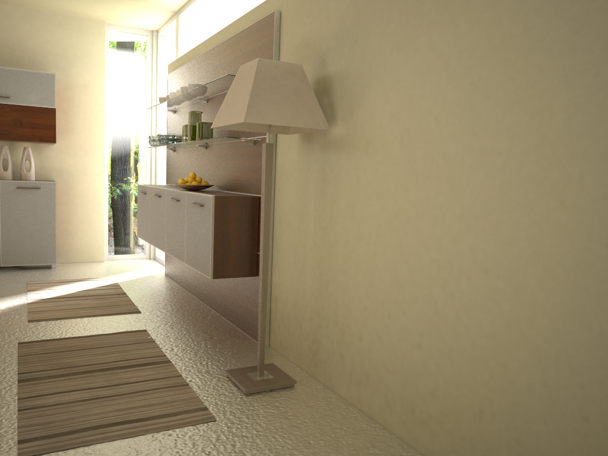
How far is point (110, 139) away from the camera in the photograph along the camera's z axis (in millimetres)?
6746

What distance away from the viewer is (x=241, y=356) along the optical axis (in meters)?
3.44

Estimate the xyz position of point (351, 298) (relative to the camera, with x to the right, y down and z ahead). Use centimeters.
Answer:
(25, 37, 276)

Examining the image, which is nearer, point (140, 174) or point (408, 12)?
point (408, 12)

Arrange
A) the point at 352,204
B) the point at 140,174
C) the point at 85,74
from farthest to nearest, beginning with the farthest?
the point at 140,174, the point at 85,74, the point at 352,204

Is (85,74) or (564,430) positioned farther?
(85,74)

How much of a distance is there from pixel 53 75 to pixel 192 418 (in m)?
4.89

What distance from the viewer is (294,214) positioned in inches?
131

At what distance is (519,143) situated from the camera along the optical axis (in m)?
1.83

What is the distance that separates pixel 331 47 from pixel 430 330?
162 cm

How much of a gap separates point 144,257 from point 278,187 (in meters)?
4.14

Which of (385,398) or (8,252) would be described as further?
(8,252)

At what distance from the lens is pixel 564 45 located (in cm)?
168

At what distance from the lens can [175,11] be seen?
598 centimetres

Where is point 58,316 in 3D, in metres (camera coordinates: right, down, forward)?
(-1.96, 0.70, 4.20)

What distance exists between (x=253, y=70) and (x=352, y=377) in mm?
1675

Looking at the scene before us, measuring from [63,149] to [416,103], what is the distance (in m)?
5.35

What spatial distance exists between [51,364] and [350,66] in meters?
2.45

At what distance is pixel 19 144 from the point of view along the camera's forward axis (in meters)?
6.17

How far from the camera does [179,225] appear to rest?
13.9 ft

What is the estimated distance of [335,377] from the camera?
291 centimetres

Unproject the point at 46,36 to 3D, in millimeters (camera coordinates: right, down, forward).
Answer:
(-3029, -2248, 6182)

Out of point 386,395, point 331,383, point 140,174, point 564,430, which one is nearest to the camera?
point 564,430
